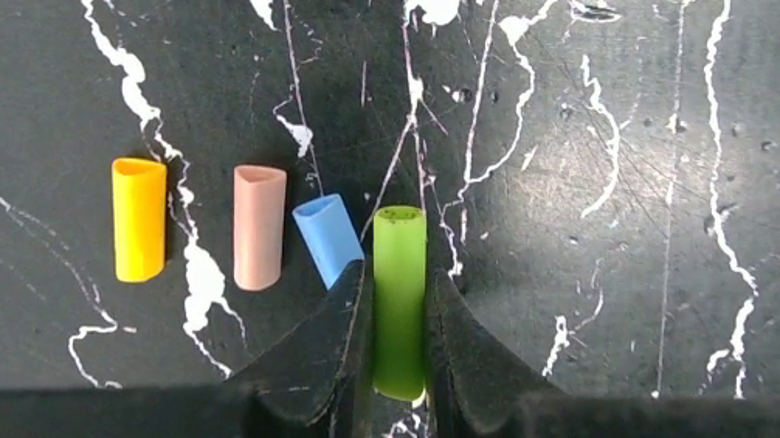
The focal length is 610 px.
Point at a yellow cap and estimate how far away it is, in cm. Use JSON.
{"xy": [138, 179], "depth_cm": 14.8}
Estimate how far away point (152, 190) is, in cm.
15.2
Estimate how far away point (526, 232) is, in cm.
15.8
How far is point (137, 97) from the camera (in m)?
0.150
